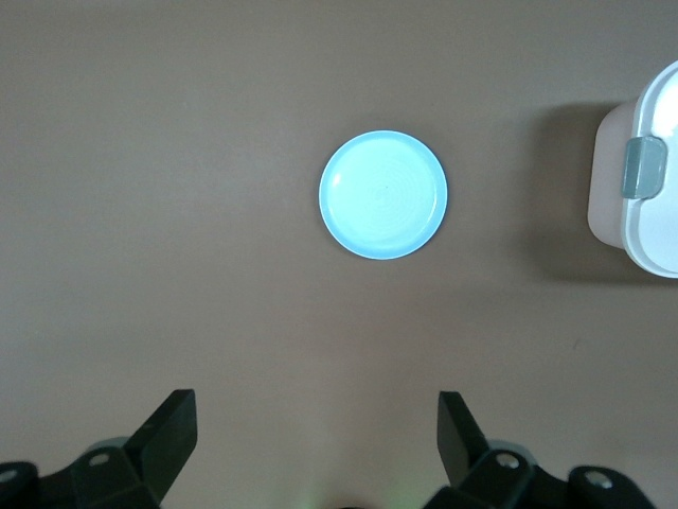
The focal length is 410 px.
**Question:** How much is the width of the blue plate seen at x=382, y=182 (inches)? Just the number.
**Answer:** 7.3

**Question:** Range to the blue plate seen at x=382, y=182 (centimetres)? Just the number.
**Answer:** 60.5

